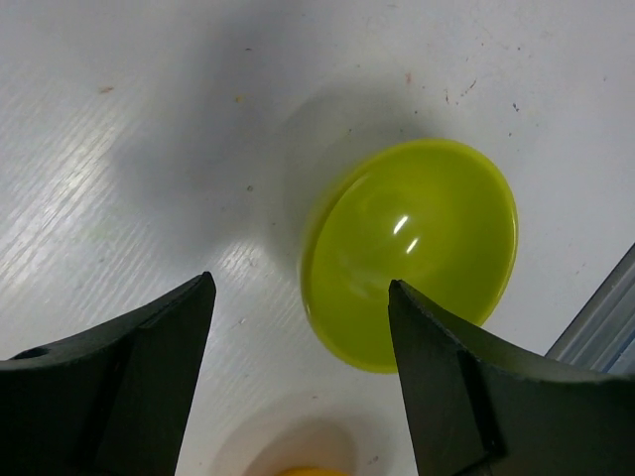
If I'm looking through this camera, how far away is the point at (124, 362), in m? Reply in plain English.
The distance from the camera to the point at (124, 362) is 0.083 m.

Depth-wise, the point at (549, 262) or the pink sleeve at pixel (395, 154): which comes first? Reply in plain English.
No pink sleeve in view, so I can't say.

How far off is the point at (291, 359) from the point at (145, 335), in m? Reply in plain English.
Taking depth into account, the point at (145, 335) and the point at (291, 359) are 0.155 m apart.

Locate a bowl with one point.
(417, 248)

